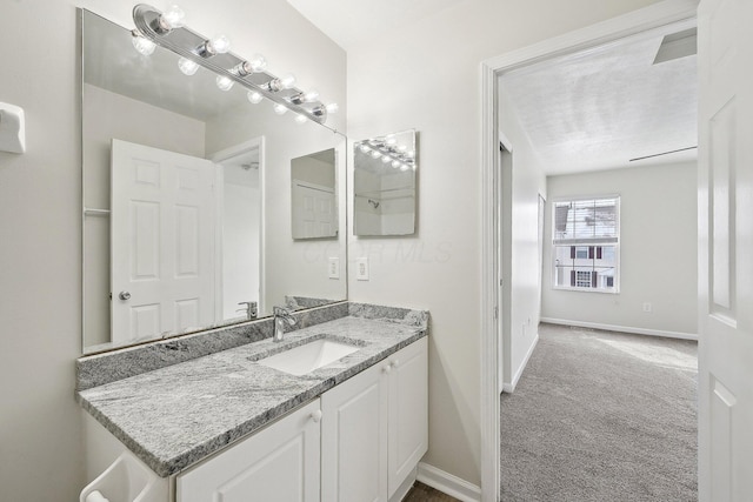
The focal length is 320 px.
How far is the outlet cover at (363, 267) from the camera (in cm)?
192.7
